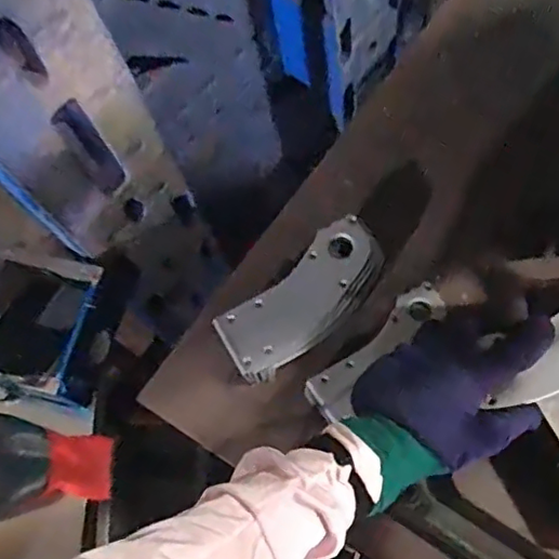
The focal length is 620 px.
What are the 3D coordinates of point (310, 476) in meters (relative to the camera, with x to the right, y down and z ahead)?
(0.020, 0.126, 0.382)

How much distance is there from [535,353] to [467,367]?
0.05 m

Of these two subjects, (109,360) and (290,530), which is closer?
(290,530)

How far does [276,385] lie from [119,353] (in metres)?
0.24

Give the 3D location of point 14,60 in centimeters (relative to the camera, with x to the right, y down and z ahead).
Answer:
(-19.3, -15.7, 54.9)

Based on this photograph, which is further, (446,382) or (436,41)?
(436,41)

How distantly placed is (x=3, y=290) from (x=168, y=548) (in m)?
0.48

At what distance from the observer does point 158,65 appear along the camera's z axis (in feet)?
2.77

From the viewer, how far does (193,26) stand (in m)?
0.85

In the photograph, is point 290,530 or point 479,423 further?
point 479,423

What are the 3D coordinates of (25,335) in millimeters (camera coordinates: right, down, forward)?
(-283, 72, 767)

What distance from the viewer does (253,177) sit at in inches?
42.13

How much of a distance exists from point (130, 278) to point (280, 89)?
0.41m

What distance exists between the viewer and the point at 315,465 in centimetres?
38.5

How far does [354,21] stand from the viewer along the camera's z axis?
2.880 ft

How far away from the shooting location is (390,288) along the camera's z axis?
0.64m

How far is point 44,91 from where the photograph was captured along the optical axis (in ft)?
1.92

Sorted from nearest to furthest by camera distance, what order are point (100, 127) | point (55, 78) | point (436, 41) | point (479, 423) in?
1. point (479, 423)
2. point (55, 78)
3. point (100, 127)
4. point (436, 41)

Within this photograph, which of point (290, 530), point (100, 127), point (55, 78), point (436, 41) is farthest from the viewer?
point (436, 41)

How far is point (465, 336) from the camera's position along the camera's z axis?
460 mm

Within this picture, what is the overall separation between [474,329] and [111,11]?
0.53 meters

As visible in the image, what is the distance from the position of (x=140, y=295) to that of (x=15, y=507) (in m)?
0.27

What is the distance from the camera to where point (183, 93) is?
2.923ft
